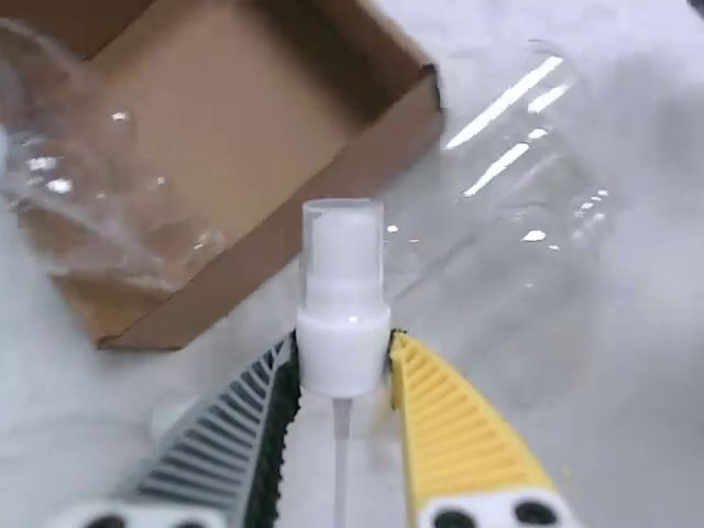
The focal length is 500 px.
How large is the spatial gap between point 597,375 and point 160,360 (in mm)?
176

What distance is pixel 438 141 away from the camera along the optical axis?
21.1cm

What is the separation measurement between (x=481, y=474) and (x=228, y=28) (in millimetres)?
230

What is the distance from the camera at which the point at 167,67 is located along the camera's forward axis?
24.2 cm

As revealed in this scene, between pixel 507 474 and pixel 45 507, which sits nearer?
pixel 507 474

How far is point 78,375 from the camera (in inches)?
8.77

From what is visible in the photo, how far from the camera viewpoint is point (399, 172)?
21.0cm

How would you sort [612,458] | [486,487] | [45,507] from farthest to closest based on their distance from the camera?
[45,507] > [612,458] > [486,487]

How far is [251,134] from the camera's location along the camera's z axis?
8.93 inches

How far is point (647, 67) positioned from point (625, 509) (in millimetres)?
167

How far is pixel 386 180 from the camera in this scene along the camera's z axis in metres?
0.208

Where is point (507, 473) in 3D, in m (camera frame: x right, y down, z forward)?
(0.025, 0.034, 0.082)

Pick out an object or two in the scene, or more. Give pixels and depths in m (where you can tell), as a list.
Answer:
- clear bottle (516, 210)
- cardboard box (330, 186): 0.181 m

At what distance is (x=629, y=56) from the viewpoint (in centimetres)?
20.0

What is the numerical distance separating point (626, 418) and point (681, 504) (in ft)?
0.107

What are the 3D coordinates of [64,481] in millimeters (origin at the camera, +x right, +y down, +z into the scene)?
(-125, 93, 216)

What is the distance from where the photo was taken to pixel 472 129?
21.0 cm

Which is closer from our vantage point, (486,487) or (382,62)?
(486,487)
